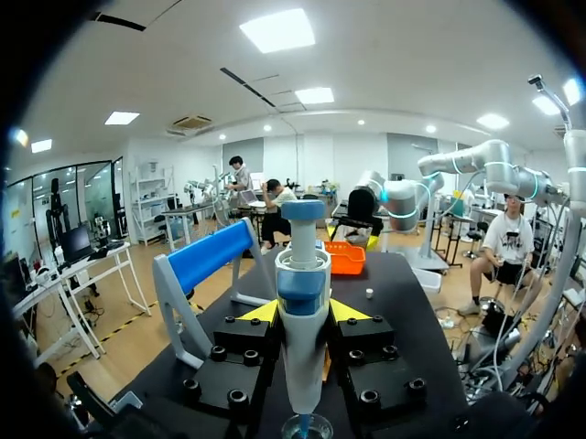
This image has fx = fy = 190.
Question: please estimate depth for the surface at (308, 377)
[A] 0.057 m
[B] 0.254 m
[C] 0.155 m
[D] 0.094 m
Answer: [D] 0.094 m

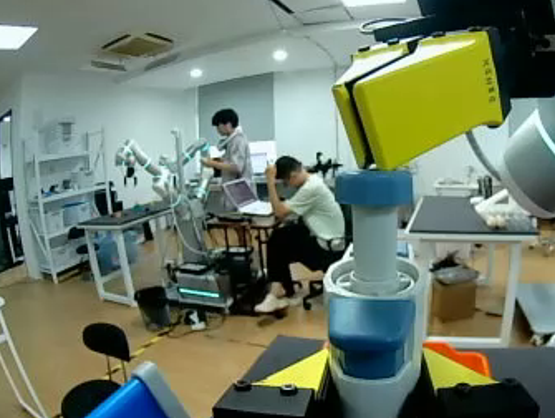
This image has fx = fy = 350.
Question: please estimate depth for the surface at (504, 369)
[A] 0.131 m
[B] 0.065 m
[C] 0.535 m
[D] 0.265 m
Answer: [C] 0.535 m

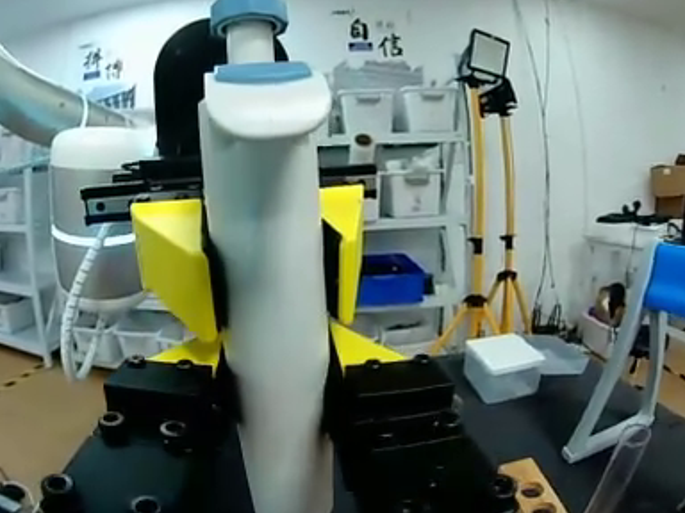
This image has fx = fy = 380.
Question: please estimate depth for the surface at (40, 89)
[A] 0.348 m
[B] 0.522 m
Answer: [A] 0.348 m

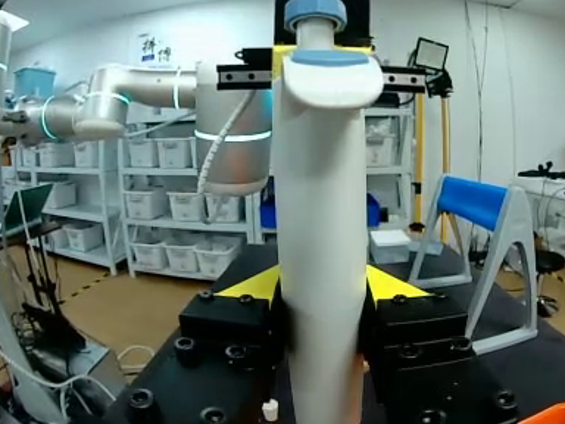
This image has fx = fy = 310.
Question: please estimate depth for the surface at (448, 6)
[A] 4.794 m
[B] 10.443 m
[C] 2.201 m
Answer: [C] 2.201 m

